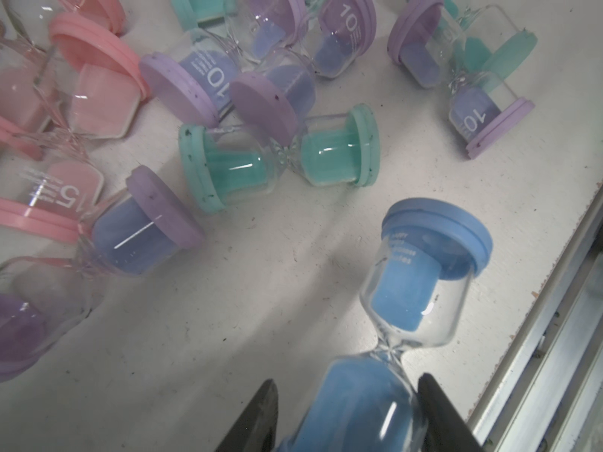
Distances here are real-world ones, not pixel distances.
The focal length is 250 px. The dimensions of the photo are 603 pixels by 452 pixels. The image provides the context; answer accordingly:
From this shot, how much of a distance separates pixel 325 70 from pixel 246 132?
82 millimetres

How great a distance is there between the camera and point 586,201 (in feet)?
0.600

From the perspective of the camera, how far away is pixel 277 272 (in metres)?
0.157

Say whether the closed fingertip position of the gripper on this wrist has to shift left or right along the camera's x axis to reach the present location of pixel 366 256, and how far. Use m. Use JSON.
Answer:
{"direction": "right", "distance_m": 0.034}

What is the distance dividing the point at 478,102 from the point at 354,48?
0.302ft

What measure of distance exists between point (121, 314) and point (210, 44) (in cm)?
15.3

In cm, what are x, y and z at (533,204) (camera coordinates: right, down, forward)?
(17.8, -1.6, 18.0)

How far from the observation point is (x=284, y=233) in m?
0.164

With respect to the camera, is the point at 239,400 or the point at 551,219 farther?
the point at 551,219

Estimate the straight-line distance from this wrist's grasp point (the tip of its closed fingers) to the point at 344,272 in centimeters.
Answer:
7.3

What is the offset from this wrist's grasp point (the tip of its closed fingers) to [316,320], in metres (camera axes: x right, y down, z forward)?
(0.001, 0.000, 0.058)

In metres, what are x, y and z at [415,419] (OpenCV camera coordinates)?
(0.031, 0.050, 0.065)

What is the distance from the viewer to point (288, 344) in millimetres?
147

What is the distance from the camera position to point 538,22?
0.226 metres

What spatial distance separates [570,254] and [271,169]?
0.225 metres

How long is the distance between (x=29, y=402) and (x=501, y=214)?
0.307 metres

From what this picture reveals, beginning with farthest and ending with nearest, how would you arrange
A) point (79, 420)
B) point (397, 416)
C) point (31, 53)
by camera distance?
1. point (31, 53)
2. point (79, 420)
3. point (397, 416)

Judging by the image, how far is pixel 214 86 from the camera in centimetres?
15.2

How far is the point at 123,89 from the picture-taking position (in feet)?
0.538

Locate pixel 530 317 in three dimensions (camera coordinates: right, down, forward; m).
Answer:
(0.160, 0.060, 0.160)

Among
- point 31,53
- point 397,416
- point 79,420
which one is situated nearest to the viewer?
point 397,416

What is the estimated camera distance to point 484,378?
15.0 cm

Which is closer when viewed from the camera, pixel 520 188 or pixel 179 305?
pixel 179 305

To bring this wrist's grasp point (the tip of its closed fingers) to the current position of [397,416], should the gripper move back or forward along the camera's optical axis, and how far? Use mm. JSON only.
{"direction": "back", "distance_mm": 28}

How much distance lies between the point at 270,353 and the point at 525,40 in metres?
0.251

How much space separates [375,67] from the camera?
0.651 feet

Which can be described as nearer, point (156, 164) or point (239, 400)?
point (239, 400)
